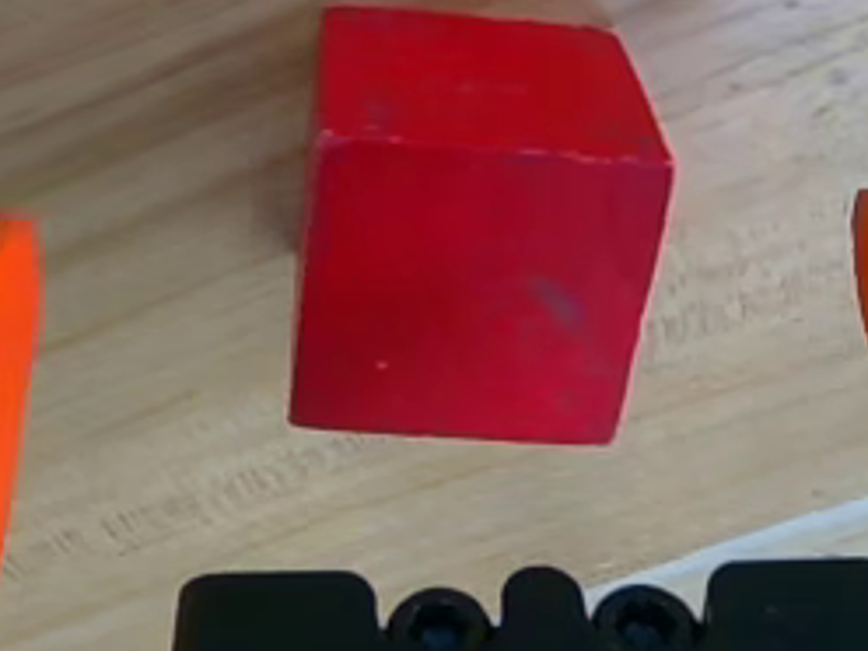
Am I right that the red cube is wider than 8 centimeters? (Y/N)
N
